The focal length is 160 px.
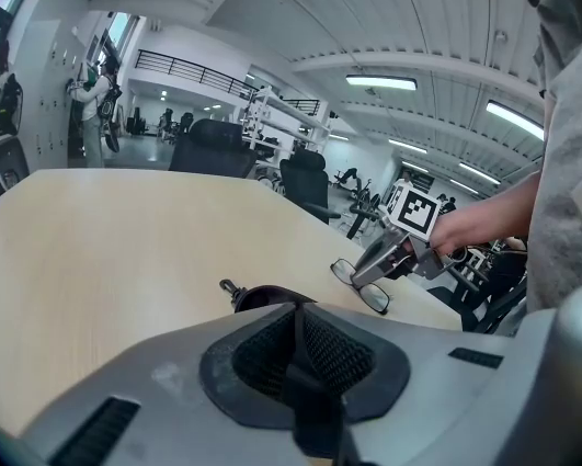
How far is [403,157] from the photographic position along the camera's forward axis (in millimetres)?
4375

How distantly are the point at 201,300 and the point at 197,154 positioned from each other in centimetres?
94.7

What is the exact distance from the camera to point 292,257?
1.152 ft

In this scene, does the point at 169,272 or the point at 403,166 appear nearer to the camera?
the point at 169,272

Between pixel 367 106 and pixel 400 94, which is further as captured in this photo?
pixel 367 106

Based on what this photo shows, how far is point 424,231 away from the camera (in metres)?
0.203

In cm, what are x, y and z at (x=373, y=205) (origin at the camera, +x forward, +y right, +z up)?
(257.5, 138.5, 45.5)

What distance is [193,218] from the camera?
1.153 feet

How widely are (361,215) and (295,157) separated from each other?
687 millimetres

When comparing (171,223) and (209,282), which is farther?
(171,223)

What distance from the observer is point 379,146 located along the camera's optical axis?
4.215 metres

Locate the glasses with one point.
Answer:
(373, 294)

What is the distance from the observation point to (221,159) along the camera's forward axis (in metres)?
0.865

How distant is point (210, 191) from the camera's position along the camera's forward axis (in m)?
0.525

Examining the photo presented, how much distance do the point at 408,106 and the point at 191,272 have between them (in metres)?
4.262

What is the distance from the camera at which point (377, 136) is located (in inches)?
163.27

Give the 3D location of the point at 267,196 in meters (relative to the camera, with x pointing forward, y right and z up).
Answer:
(0.660, -0.094, 0.147)

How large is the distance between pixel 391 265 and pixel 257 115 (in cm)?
308.4
